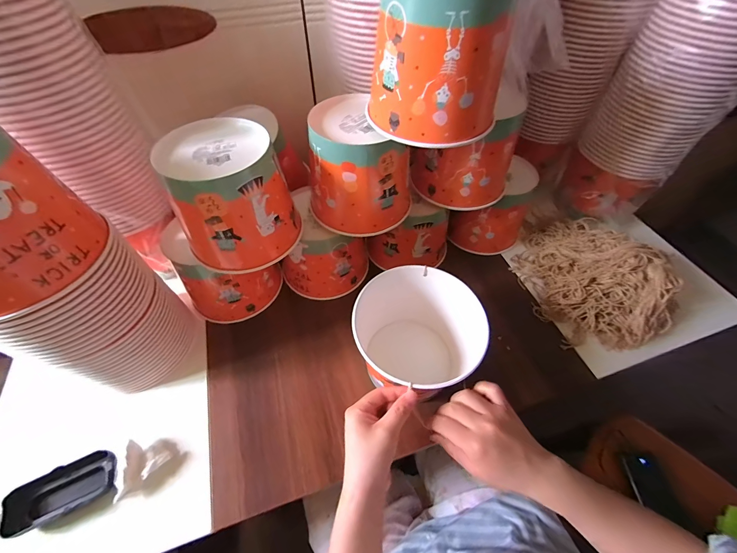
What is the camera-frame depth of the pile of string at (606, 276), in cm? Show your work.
Opposite edges: (520, 279), (680, 279)
True size parallel to the image plane ≈ 28.0 cm
Apparent size = 680 − 520 = 160 px
Focal length ≈ 310 px
Depth = focal length × true size / apparent size = 310 × 28.0 / 160 = 54.2 cm
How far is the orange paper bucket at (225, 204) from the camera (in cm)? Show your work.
Opposite edges: (198, 120), (266, 267)
True size parallel to the image plane ≈ 21.5 cm
Apparent size = √((266 − 198)² + (267 − 120)²) = 162 px
Depth = focal length × true size / apparent size = 310 × 21.5 / 162 = 41.1 cm
